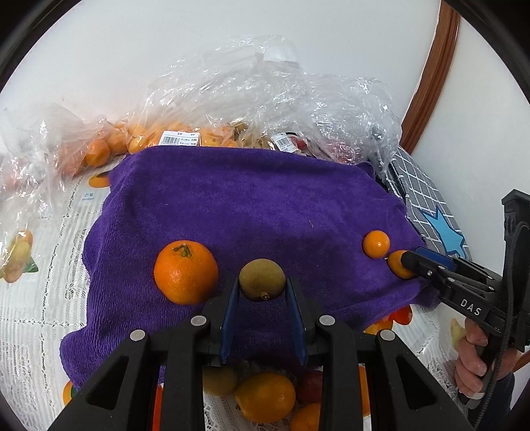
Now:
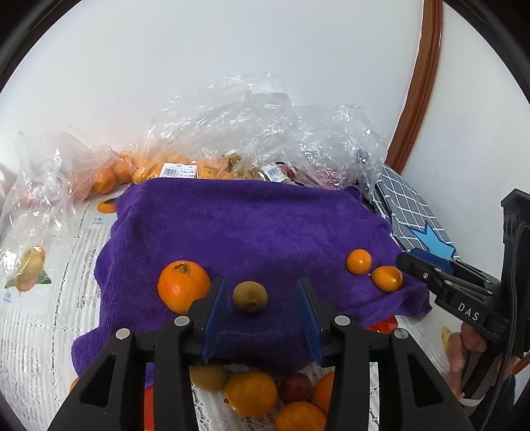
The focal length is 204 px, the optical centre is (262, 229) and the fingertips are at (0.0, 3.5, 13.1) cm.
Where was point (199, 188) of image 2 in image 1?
[203, 157]
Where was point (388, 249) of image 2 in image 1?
[403, 232]
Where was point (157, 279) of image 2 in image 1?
[153, 263]
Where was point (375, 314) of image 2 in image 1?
[392, 302]
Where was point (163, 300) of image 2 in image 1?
[160, 289]
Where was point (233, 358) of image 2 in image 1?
[244, 356]
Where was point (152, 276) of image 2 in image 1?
[148, 259]
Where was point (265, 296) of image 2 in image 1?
[282, 278]
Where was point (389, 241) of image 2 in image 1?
[405, 223]
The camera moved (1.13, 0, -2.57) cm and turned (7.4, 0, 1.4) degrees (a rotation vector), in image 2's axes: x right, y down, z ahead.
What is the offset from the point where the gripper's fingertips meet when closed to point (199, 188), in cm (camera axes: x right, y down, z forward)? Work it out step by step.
Same point in image 1: (203, 157)
Lens distortion: small
Corrected for the turn = (203, 157) rotated by (-7.4, 0, -1.4) degrees = (204, 187)
Shift in x = 204 − 199 = 5 px, too small to triangulate
Estimated depth ≈ 25.5 cm
Right of the camera ≈ -8.2 cm
Down from the camera ≈ -5.3 cm
Offset = (right, down, depth) − fingertips = (-8.2, -5.3, 25.5) − (0.0, 3.5, 13.1) = (-8.2, -8.8, 12.4) cm
Is that point where the fingertips would close? no
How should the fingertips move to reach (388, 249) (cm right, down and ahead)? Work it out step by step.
Same point in image 1: (403, 232)
Lens distortion: too large to triangulate
Estimated depth ≈ 24.6 cm
Right of the camera ≈ 17.7 cm
Down from the camera ≈ 2.8 cm
Offset = (right, down, depth) − fingertips = (17.7, 2.8, 24.6) − (0.0, 3.5, 13.1) = (17.7, -0.7, 11.5) cm
Is that point where the fingertips would close? no
